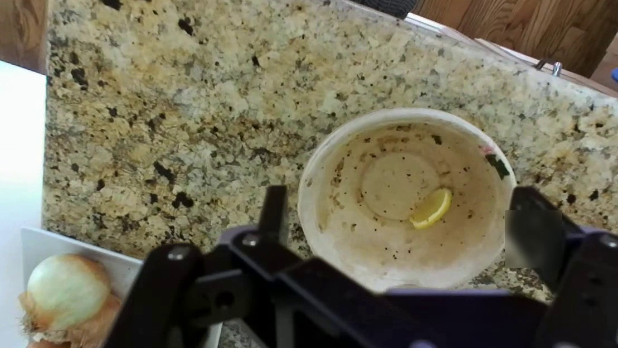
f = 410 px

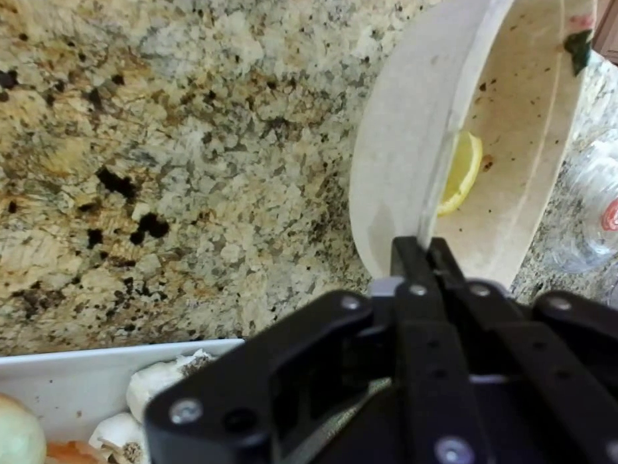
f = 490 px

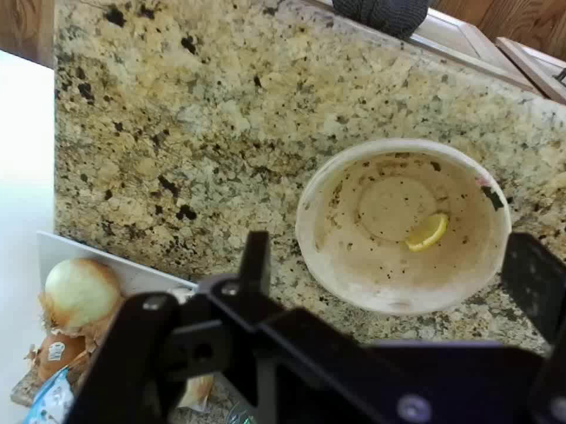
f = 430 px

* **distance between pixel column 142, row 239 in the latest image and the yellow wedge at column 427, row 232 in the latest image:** 37.1 cm.
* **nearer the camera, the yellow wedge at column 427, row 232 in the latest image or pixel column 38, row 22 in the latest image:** The yellow wedge at column 427, row 232 in the latest image.
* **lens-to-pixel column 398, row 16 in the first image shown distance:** 47.9 cm.
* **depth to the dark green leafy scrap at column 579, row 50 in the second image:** 23.6 cm.
